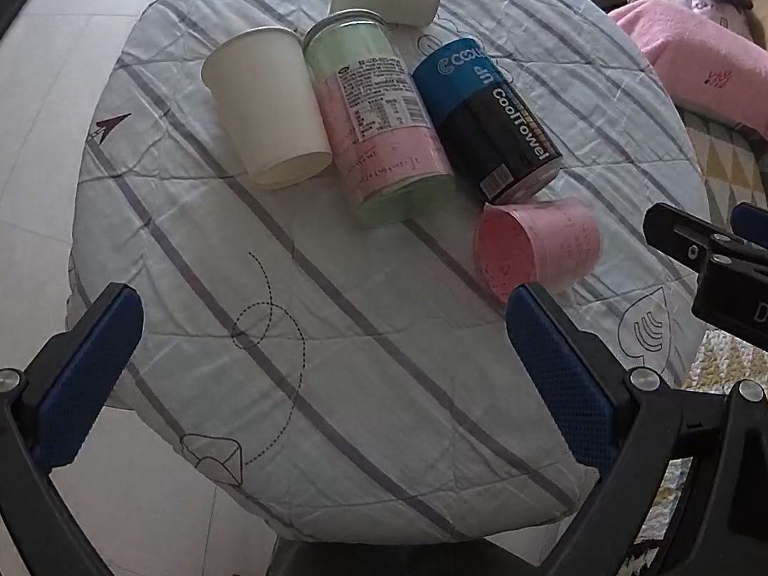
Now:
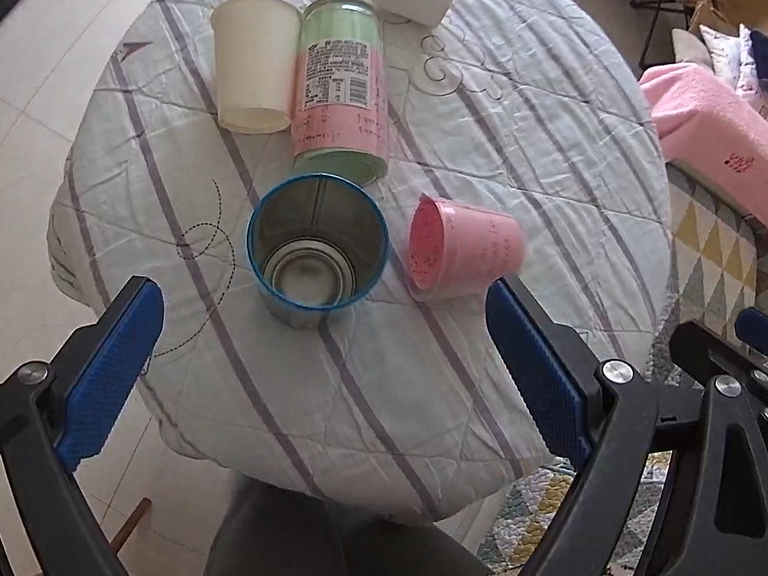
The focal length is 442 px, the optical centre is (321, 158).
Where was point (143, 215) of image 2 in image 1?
[181, 313]
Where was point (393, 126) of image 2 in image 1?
hidden
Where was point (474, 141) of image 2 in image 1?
hidden
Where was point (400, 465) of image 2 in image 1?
[535, 480]
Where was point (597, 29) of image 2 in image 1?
out of view
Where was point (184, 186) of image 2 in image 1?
[218, 267]
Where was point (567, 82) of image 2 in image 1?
[565, 48]
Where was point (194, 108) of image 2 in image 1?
[200, 177]
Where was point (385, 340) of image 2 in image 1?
[486, 365]
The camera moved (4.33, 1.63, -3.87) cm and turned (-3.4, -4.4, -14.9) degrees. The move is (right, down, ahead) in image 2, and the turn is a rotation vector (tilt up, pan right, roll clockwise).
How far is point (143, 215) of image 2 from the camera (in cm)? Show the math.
Match in image 1: (181, 313)
Lens distortion: too large to triangulate
Depth ≈ 30.1 cm
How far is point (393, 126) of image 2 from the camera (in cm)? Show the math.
Match in image 1: hidden, so can't triangulate
Depth ≈ 35.1 cm
